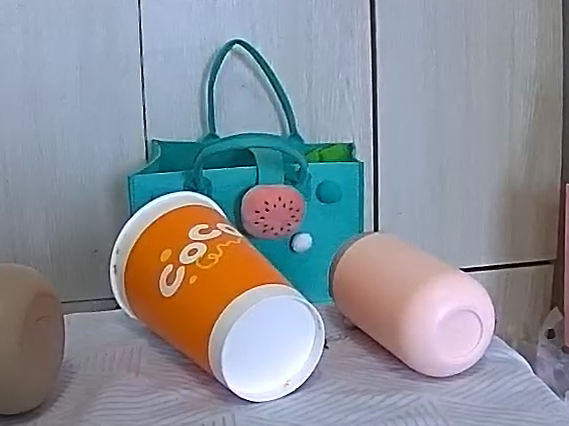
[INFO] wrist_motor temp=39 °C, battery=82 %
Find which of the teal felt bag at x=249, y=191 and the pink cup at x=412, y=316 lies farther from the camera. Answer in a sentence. Of the two, the teal felt bag at x=249, y=191 and the pink cup at x=412, y=316, the farther is the teal felt bag.
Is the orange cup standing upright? No, it's lying on its side.
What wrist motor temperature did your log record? The log recorded a wrist motor temperature of 39 °C.
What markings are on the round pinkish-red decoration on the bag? It has small dark marks like watermelon seeds.
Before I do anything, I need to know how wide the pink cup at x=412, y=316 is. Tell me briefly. The width of the pink cup at x=412, y=316 is 5.8 cm.
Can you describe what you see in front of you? I see a table with a patterned light cloth, where an orange and white cup and a pink bottle-like container are lying on their sides. Behind them stands a teal bag with a round decoration, in front of a pale wood-grain panelled surface. A brownish rounded object is partly visible at the left edge.
